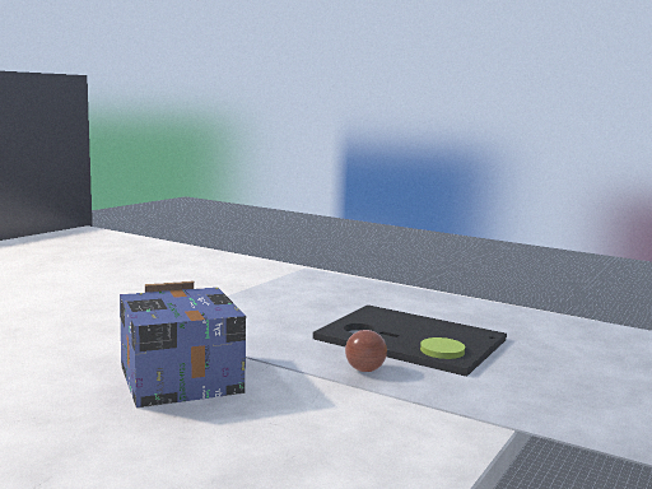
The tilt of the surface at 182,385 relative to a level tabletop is 90°.
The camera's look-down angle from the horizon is 12°.
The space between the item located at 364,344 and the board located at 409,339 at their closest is 3 centimetres.
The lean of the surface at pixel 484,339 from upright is 89°.
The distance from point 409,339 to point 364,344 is 11 centimetres.
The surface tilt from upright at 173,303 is 90°.
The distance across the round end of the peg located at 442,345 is 5 centimetres.
